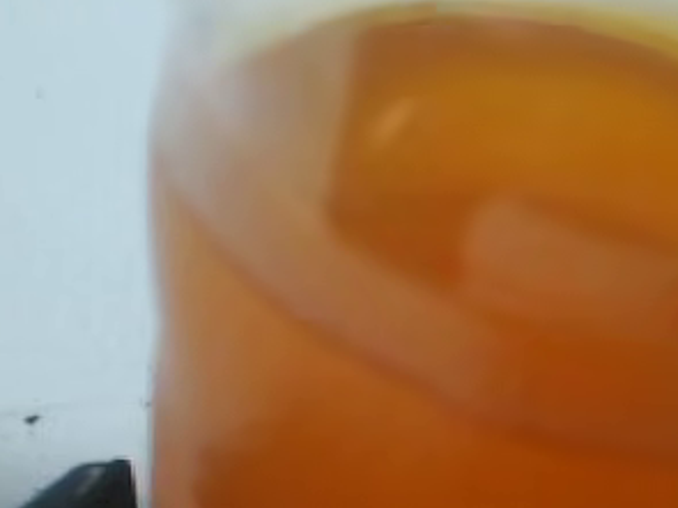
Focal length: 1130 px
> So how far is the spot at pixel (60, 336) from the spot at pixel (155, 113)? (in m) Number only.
0.069
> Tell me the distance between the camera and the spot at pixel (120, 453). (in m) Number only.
0.159
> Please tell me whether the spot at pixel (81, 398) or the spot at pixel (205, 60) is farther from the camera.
spot at pixel (205, 60)
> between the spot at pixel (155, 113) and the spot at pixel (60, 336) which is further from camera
spot at pixel (155, 113)
